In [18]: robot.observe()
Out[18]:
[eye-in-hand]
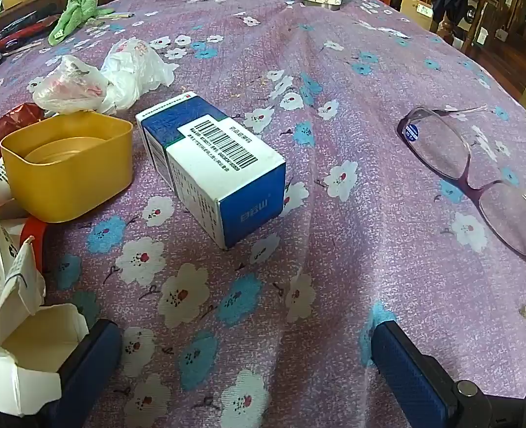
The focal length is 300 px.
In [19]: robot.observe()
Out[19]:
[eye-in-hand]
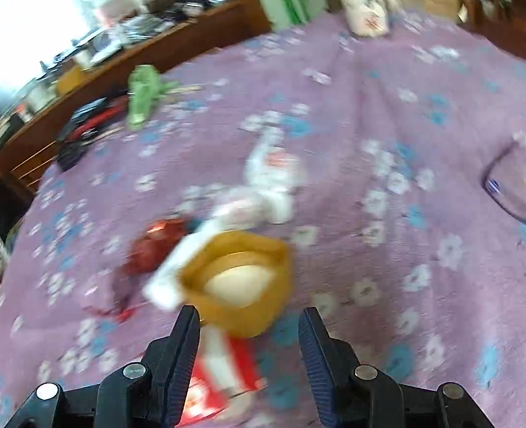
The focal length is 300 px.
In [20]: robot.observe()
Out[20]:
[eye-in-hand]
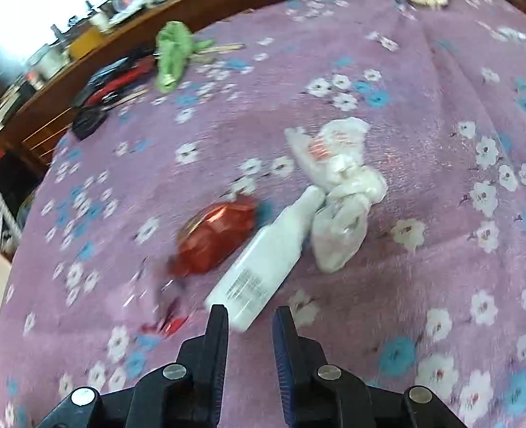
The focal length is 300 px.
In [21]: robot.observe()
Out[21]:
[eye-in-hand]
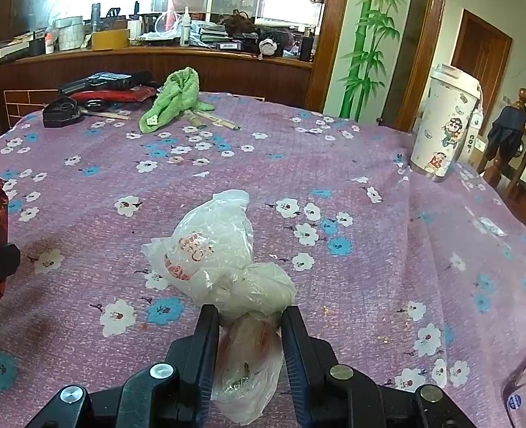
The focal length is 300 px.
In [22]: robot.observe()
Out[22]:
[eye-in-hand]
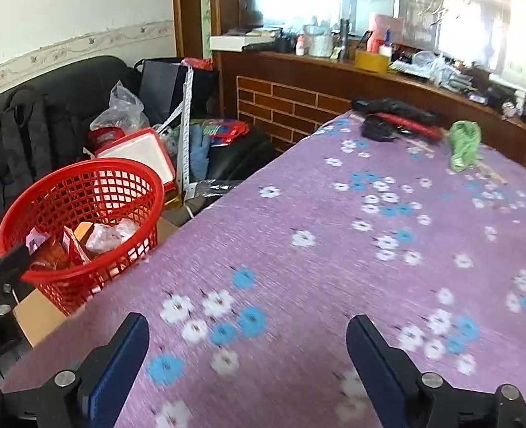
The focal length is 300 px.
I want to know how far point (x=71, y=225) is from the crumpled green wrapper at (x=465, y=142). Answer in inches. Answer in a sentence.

In the real scene, point (x=71, y=225) and the crumpled green wrapper at (x=465, y=142) are separated by 28.0 inches, point to point.

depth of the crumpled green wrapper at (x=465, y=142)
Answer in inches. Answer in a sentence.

Along the camera's viewing axis, the crumpled green wrapper at (x=465, y=142) is 19.4 inches out.

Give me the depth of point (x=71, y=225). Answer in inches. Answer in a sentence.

From the viewpoint of this photo, point (x=71, y=225) is 14.6 inches away.

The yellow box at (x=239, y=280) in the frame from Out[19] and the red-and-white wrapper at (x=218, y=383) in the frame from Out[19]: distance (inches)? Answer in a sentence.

Measured in 3D, the distance from the yellow box at (x=239, y=280) in the frame from Out[19] to the red-and-white wrapper at (x=218, y=383) in the frame from Out[19] is 2.7 inches.

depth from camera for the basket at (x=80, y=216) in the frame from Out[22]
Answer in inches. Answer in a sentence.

By my estimate, the basket at (x=80, y=216) in the frame from Out[22] is 14.9 inches from the camera.

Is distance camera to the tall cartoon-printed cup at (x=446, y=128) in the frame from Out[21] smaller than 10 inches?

No

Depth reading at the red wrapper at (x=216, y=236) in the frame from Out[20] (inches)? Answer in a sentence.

Along the camera's viewing axis, the red wrapper at (x=216, y=236) in the frame from Out[20] is 7.4 inches out.

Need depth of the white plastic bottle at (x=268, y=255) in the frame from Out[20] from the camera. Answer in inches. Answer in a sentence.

The range from the camera to the white plastic bottle at (x=268, y=255) in the frame from Out[20] is 6.6 inches.

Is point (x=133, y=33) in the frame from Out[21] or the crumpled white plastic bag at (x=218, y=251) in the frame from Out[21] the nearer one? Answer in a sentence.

Weighing point (x=133, y=33) in the frame from Out[21] against the crumpled white plastic bag at (x=218, y=251) in the frame from Out[21] for camera distance, the nearer is the crumpled white plastic bag at (x=218, y=251) in the frame from Out[21].

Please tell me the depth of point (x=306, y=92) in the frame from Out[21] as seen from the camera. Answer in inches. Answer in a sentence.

Relative to the camera, point (x=306, y=92) in the frame from Out[21] sits at a depth of 28.3 inches.

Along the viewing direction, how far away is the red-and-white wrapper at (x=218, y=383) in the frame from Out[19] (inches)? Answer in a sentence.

The estimated depth of the red-and-white wrapper at (x=218, y=383) in the frame from Out[19] from the camera is 6.2 inches.

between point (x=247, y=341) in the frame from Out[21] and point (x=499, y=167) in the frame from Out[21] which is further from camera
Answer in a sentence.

Of point (x=247, y=341) in the frame from Out[21] and point (x=499, y=167) in the frame from Out[21], the one sitting further away is point (x=499, y=167) in the frame from Out[21].

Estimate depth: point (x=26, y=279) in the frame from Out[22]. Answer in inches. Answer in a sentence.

Relative to the camera, point (x=26, y=279) in the frame from Out[22] sits at a depth of 8.0 inches.

